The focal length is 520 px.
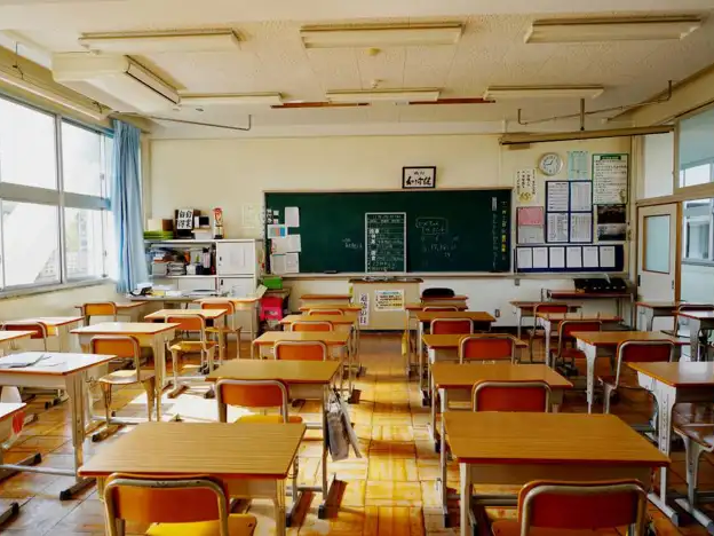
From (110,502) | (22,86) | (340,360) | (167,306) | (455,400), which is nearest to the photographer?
(110,502)

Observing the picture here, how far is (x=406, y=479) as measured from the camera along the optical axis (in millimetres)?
3042

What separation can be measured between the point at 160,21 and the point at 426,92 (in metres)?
3.09

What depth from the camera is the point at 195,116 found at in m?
7.35

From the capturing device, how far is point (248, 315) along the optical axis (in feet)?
25.0

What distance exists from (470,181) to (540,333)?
2738 mm

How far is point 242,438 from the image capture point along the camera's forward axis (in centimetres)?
189

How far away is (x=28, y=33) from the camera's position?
448 centimetres

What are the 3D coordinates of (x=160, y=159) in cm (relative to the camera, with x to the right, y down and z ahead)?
(-304, -167, 812)

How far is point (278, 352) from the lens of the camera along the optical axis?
351cm

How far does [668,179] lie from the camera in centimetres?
685

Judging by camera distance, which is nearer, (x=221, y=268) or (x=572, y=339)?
(x=572, y=339)

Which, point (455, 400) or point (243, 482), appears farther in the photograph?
point (455, 400)

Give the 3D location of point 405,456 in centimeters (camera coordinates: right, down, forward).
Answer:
(31, 122, 337)

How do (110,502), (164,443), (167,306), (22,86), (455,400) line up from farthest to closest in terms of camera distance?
(167,306)
(22,86)
(455,400)
(164,443)
(110,502)

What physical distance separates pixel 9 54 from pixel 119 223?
2.39 m

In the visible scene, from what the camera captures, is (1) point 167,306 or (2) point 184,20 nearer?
(2) point 184,20

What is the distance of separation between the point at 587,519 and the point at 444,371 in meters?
1.48

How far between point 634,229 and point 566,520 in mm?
7279

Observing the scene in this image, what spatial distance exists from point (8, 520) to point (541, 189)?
7286mm

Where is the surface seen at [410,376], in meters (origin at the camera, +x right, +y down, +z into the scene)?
(0.55, 1.12, 5.42)

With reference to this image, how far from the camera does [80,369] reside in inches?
116

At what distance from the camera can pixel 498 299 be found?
7939mm
